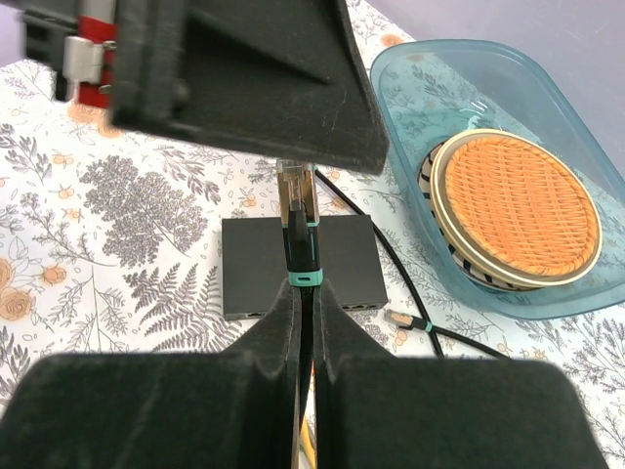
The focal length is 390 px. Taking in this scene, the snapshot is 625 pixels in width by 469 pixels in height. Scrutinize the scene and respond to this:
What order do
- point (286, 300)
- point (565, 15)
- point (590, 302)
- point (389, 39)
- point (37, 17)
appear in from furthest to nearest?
point (389, 39) > point (565, 15) > point (590, 302) > point (286, 300) > point (37, 17)

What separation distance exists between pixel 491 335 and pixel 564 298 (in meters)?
0.079

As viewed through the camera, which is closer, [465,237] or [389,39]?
[465,237]

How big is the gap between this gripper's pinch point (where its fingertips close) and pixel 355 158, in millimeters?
55

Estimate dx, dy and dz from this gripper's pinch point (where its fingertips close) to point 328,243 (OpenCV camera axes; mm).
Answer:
(18, -14, 246)

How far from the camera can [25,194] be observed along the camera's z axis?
398 mm

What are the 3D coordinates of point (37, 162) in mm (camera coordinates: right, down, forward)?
(-303, -84, 417)

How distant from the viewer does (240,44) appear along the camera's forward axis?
0.273 ft

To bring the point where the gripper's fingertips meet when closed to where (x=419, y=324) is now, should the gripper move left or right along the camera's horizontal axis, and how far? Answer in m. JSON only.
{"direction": "right", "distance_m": 0.107}

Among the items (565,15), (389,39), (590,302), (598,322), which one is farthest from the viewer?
(389,39)

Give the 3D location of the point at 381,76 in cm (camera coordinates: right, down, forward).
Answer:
(8.1, -19.3, 45.4)

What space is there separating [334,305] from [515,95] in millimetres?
558

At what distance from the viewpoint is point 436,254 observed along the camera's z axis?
426mm

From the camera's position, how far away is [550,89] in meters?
0.494

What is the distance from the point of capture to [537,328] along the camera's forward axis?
16.30 inches

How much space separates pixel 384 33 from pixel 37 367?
2.253 ft

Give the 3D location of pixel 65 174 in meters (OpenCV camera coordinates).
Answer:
(-0.270, -0.070, 0.415)

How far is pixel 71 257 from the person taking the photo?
37.5 centimetres

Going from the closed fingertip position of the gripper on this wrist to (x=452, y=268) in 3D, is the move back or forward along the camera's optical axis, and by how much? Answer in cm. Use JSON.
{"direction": "forward", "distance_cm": 19.3}

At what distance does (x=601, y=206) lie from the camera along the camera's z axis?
448 mm

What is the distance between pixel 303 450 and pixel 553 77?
0.597 metres

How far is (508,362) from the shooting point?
34 mm

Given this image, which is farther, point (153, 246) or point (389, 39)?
point (389, 39)

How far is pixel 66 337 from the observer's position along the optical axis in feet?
1.120

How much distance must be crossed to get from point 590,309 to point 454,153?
0.204 metres

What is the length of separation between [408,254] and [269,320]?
0.354 m

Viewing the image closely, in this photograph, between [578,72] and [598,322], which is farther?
[578,72]
